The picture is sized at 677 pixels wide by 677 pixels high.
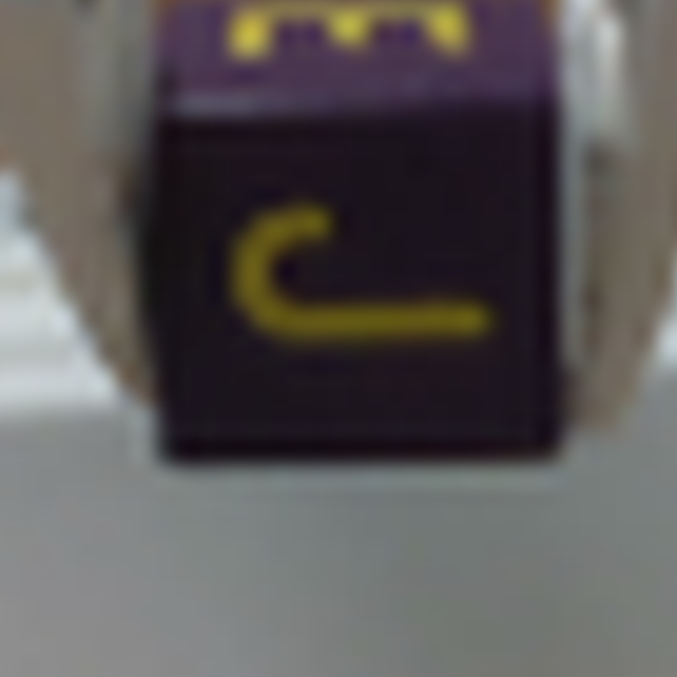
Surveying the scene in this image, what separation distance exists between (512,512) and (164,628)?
4.6 centimetres

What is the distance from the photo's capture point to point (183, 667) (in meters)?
0.26

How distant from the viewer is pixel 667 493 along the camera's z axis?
256mm

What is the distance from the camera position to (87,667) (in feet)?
0.83

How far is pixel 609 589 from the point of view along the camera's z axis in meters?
0.26

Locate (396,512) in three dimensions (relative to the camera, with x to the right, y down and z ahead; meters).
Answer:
(0.007, 0.022, 0.253)

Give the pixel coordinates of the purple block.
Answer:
[338, 280]

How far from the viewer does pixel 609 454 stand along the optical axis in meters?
0.25

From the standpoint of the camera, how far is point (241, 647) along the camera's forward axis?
25.5cm

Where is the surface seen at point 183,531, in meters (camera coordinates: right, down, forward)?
(-0.019, 0.024, 0.251)

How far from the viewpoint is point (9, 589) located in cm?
25.1

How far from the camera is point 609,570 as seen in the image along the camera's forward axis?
258 millimetres

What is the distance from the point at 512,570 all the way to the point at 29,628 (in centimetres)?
6.0
